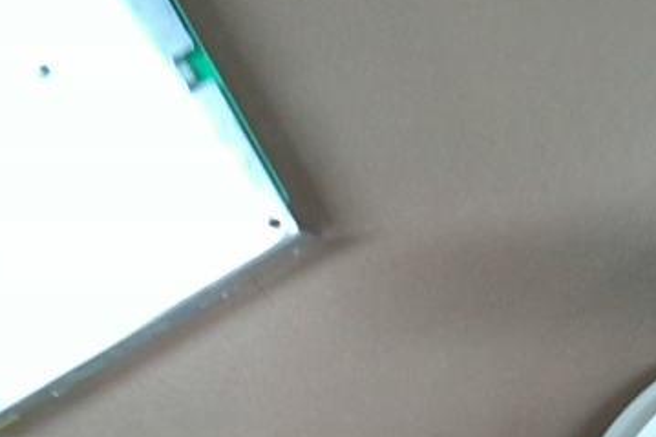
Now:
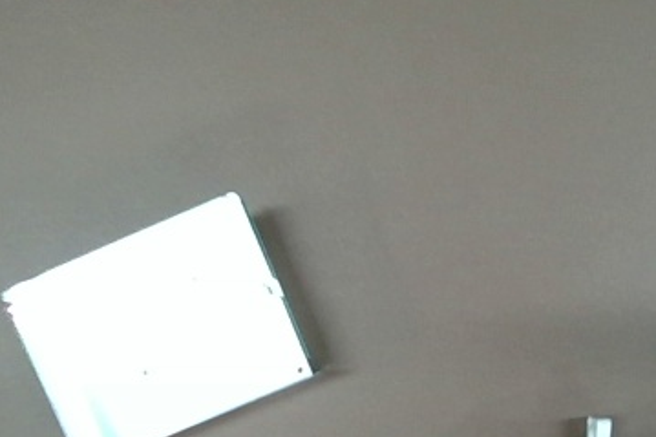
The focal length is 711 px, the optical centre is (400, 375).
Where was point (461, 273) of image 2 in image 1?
[549, 29]
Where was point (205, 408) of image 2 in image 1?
[105, 323]
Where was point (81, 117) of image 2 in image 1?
out of view
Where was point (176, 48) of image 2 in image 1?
out of view
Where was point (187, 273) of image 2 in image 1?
[28, 57]
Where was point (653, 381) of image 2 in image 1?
out of view
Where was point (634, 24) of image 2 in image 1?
out of view
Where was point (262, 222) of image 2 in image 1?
out of view
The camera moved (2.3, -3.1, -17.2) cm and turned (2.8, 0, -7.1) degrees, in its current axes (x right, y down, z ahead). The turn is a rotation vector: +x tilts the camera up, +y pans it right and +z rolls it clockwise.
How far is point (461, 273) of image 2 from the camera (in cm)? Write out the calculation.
In image 1: (549, 29)
Lens distortion: small
Corrected for the turn = (549, 29) rotated by (-2.8, 0, 7.1) degrees = (584, 91)
Disparity in y = 91 − 273 = -182 px
Pixels from centre = 91 − 375 = -284 px
Depth = (focal length × move down − pixels from centre × move ahead) ÷ disparity = (711 × (-3.1) − (-284) × (-17.2)) ÷ (-182) = (-2204.1 − 4884.8) ÷ (-182) = -7088.9 ÷ (-182) = 38.9 cm
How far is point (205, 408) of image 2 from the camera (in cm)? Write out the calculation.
In image 1: (105, 323)
Lens distortion: small
Corrected for the turn = (105, 323) rotated by (-2.8, 0, 7.1) degrees = (113, 322)
Disparity in x = 113 − 205 = -92 px
Pixels from centre = 113 − 400 = -287 px
Depth = (focal length × move right − pixels from centre × move ahead) ÷ disparity = (711 × 2.3 − (-287) × (-17.2)) ÷ (-92) = (1635.3 − 4936.4) ÷ (-92) = -3301.1 ÷ (-92) = 35.9 cm
